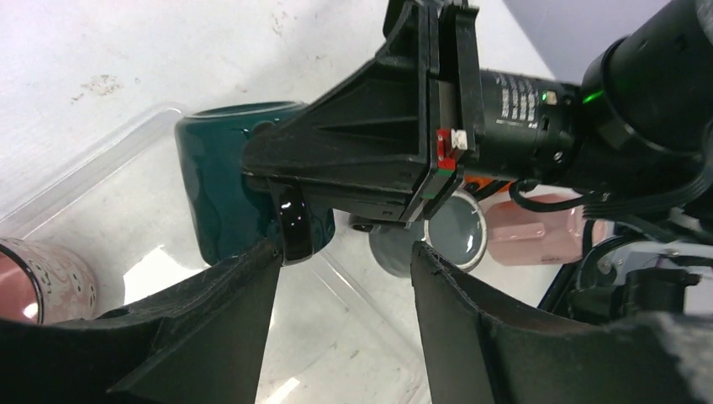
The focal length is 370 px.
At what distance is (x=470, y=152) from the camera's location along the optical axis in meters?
0.149

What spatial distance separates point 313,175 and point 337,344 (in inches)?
9.65

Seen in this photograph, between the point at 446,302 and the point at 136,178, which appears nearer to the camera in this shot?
the point at 446,302

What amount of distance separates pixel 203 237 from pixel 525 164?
17.6cm

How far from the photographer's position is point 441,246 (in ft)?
1.054

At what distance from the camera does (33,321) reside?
17.6cm

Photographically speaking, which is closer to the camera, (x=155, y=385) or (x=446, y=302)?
(x=155, y=385)

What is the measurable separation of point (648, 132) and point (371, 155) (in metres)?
0.116

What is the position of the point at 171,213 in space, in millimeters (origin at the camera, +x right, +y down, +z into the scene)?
(-160, 6, 315)

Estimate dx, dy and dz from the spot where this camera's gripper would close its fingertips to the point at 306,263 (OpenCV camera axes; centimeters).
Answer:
(-4.2, 3.9, 20.7)

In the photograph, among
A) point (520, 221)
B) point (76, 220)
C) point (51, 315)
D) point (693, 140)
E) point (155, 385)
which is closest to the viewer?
point (155, 385)

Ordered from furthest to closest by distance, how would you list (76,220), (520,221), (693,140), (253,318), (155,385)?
(520,221) > (76,220) > (693,140) > (253,318) > (155,385)

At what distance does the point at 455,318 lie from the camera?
0.261ft

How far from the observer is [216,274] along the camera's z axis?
102mm

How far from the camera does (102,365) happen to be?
5.1 centimetres

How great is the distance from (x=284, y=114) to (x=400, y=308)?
0.266 m

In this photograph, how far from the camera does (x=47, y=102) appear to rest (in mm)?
291

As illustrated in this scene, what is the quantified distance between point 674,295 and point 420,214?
34.1cm

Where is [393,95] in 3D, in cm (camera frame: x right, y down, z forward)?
(1.9, -5.4, 17.7)

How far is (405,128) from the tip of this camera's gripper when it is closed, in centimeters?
6.0

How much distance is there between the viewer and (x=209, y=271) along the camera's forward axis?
10.6cm

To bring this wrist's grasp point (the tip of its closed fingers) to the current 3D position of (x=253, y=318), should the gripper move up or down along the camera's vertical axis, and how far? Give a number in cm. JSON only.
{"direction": "down", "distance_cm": 1.8}

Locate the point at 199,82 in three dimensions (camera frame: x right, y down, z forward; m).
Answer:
(-0.146, -0.117, 0.342)

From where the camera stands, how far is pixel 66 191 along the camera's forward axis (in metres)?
0.287

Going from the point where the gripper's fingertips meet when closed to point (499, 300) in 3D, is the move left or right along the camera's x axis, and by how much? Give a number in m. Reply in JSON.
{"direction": "right", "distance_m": 0.039}

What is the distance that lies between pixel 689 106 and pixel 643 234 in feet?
0.290

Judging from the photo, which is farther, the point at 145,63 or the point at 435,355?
the point at 145,63
